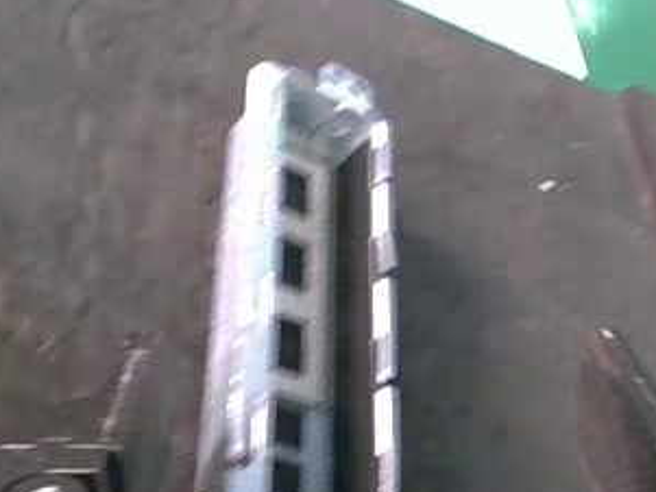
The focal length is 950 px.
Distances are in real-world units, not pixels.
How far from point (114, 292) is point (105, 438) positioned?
0.187 ft

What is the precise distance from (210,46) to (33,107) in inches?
2.19

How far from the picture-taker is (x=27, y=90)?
19.4 centimetres

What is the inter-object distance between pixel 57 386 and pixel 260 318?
0.123 ft

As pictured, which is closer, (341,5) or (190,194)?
(190,194)

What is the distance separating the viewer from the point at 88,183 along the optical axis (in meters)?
0.19

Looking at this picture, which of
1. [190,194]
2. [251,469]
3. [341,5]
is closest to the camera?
[251,469]

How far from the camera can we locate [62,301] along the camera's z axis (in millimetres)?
174

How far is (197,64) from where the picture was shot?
0.749 feet

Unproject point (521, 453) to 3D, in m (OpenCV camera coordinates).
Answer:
(0.047, 0.051, 0.226)

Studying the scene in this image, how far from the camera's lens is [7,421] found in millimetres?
155

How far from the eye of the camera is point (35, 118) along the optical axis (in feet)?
0.63

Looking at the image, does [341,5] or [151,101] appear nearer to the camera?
[151,101]

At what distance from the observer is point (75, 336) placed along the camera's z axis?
17.1 cm

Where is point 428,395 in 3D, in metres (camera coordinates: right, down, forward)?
(0.023, 0.035, 0.218)

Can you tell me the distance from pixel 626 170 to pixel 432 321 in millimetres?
124

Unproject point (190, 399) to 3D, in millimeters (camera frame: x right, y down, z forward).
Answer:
(-26, 30, 180)

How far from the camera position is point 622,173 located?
321 mm

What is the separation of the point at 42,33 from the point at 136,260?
0.06 meters

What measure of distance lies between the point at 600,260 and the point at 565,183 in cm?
2.7

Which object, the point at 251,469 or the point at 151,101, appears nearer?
the point at 251,469

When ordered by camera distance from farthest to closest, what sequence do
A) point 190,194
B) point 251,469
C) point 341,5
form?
point 341,5 > point 190,194 > point 251,469

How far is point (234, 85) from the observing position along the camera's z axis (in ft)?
0.76
